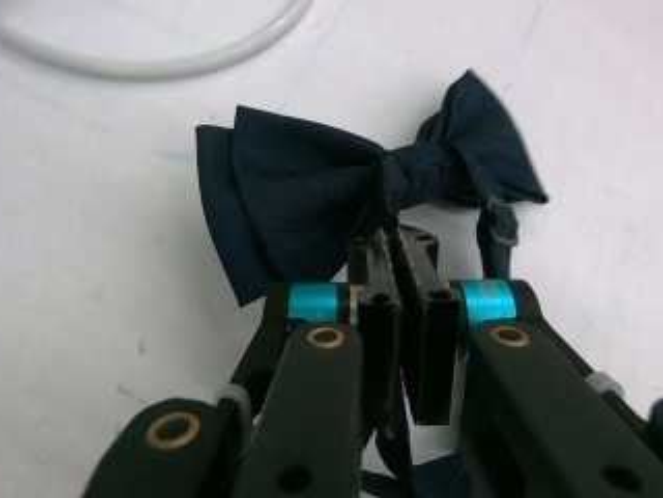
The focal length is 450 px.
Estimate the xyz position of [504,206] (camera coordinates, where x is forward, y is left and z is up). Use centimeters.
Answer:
(12.9, -5.0, 1.2)

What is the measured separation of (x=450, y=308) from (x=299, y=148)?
0.064 meters

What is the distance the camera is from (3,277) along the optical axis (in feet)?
0.405

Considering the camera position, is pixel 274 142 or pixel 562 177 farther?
pixel 562 177

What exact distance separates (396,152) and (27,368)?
111 mm

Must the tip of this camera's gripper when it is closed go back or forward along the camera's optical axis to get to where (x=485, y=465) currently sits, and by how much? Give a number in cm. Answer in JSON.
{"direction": "back", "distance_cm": 4.4}

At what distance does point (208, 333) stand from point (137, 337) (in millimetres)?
19

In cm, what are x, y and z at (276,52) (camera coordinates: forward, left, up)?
(16.3, 2.0, 7.1)

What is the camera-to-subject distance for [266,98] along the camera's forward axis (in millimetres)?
157

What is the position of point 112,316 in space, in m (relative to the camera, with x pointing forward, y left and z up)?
(0.124, 0.060, -0.018)

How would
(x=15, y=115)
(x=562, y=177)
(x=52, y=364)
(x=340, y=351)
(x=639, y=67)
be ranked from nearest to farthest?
1. (x=340, y=351)
2. (x=52, y=364)
3. (x=15, y=115)
4. (x=562, y=177)
5. (x=639, y=67)

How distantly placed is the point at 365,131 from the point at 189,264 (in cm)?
7.5

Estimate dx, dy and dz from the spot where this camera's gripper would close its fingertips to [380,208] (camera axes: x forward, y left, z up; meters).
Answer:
(0.008, -0.002, 0.017)

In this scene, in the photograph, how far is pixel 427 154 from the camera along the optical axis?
124 millimetres

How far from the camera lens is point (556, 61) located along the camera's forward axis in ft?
0.608

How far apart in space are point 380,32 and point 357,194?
8.9 centimetres

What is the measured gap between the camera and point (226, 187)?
0.391ft

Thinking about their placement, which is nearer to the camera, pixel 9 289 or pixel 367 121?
pixel 9 289

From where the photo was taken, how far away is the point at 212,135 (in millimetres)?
121

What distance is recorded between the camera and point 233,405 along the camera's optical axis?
0.062 meters

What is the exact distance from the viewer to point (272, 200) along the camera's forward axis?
0.389ft

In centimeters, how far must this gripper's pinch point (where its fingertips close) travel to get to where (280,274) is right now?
2.5

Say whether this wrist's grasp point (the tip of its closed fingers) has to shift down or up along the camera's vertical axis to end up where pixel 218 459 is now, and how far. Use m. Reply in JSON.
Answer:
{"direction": "down", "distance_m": 0.018}

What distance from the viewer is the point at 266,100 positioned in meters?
0.156

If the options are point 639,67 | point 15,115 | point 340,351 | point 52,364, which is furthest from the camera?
point 639,67

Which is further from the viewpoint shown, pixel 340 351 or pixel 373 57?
pixel 373 57

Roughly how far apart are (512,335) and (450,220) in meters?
0.083
